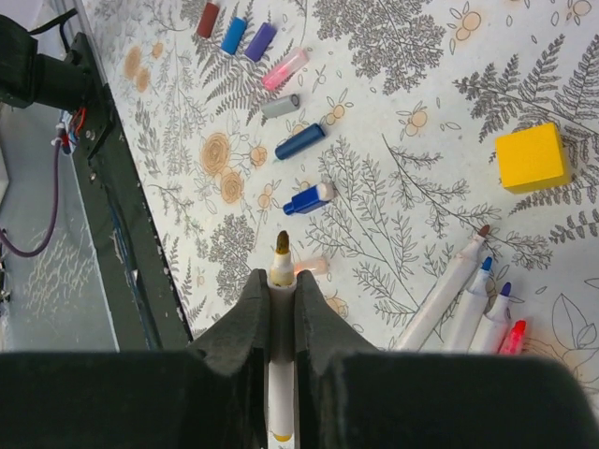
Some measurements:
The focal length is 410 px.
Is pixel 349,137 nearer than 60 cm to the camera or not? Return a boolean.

true

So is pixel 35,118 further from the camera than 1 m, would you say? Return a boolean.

false

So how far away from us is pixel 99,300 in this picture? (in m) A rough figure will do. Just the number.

0.49

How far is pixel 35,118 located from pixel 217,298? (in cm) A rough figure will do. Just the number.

58

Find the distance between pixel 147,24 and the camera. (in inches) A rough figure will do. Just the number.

19

